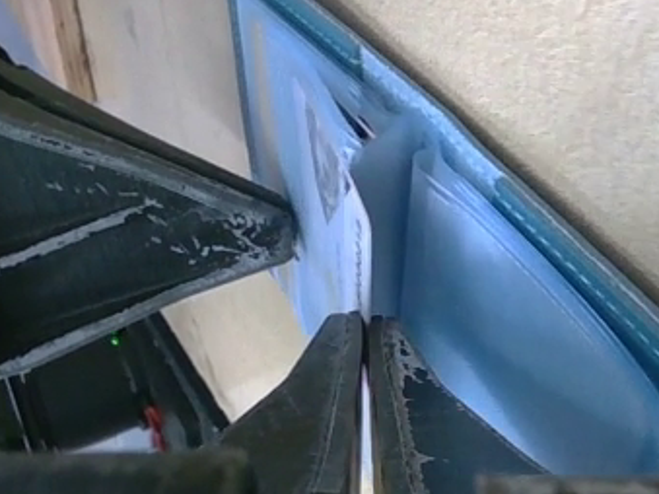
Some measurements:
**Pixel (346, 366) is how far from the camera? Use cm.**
About 11.4 centimeters from the camera.

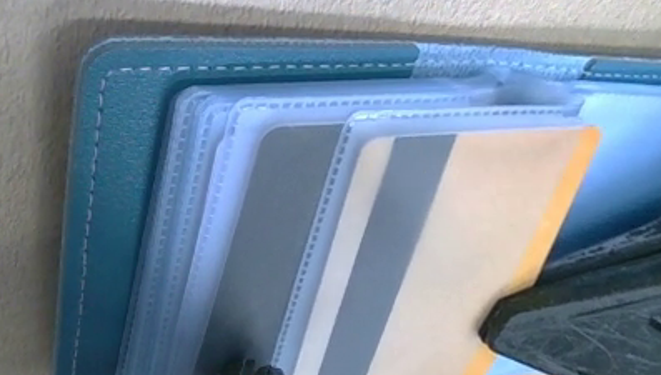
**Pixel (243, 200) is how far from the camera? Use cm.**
About 11.5 centimeters from the camera.

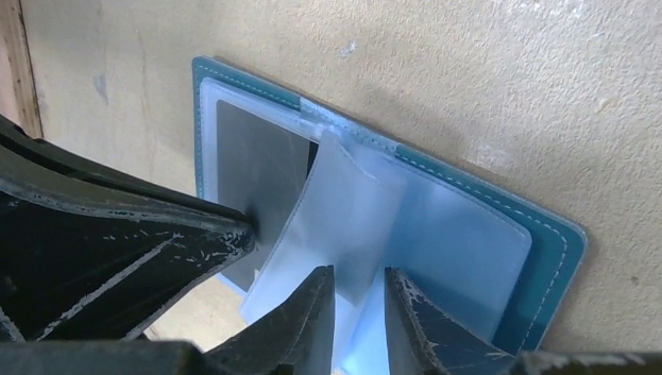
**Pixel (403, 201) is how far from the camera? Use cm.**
About 13.6 centimeters from the camera.

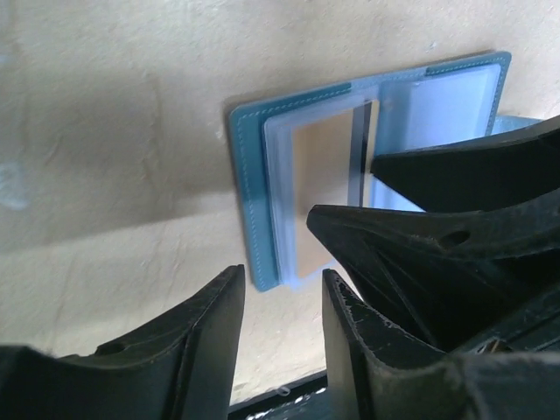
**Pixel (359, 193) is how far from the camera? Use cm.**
About 20.3 centimeters from the camera.

